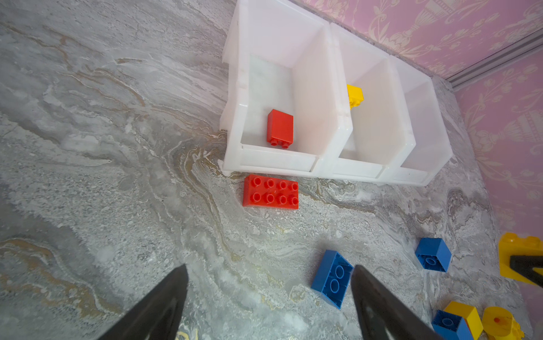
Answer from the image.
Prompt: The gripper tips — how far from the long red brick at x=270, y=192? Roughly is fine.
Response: 13 cm

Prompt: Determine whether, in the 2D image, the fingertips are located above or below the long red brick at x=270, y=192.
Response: below

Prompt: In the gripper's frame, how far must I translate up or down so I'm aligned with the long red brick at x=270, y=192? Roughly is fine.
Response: 3 cm down

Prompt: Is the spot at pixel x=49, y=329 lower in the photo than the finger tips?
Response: yes

